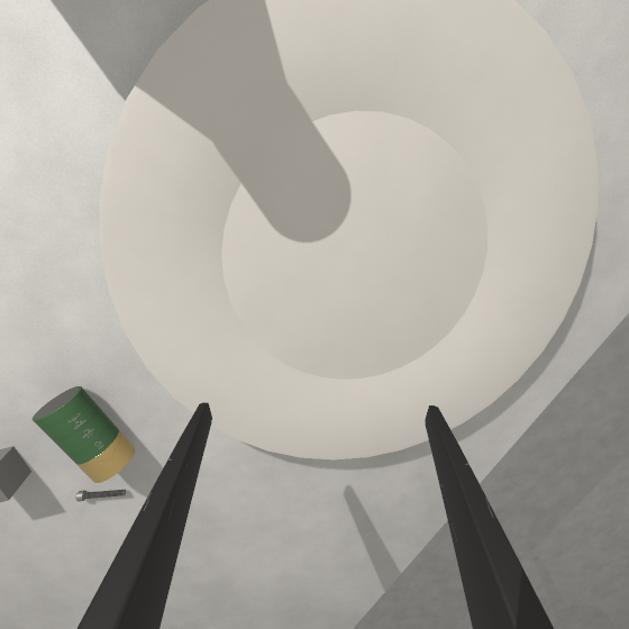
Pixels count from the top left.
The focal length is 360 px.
- The bolt near (x=99, y=494) from the plate near (x=347, y=215), distance? No need to be exact.
- The segment joining the bolt near (x=99, y=494) and the plate near (x=347, y=215) has a length of 23cm.
- how far is the spot at (x=78, y=8) from the battery near (x=84, y=434) in real life
No need to be exact.
- In the real scene, the battery near (x=84, y=434) and the spot at (x=78, y=8) are separated by 19cm, point to point.
- i need the depth for the bolt near (x=99, y=494)
No need to be exact.
- The depth of the bolt near (x=99, y=494) is 23cm.
- the depth at the plate near (x=347, y=215)? No need to be exact.
- Measured from the camera, the plate near (x=347, y=215) is 18cm away.
- Is the spot at (x=78, y=8) or the battery near (x=84, y=434) the nearer one?
- Of the spot at (x=78, y=8) and the battery near (x=84, y=434), the one in front from the camera's view is the spot at (x=78, y=8).
